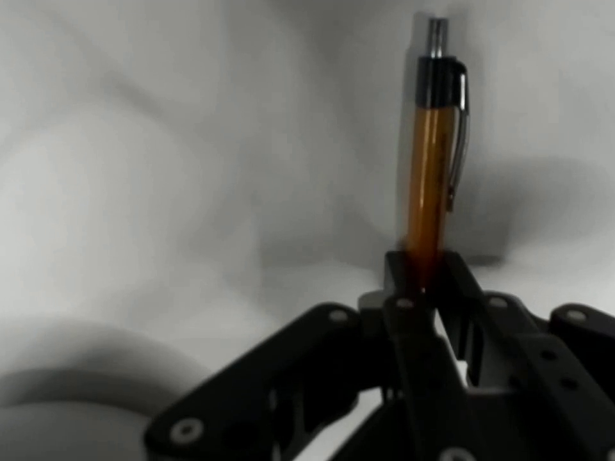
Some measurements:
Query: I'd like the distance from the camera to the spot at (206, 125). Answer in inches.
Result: 6.0
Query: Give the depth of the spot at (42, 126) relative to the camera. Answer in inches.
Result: 6.1
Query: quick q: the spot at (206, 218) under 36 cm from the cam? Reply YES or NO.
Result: YES
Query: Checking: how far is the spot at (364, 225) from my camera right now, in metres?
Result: 0.165
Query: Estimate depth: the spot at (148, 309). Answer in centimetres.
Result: 18.6
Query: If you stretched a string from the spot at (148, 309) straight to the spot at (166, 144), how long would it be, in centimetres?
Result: 6.8
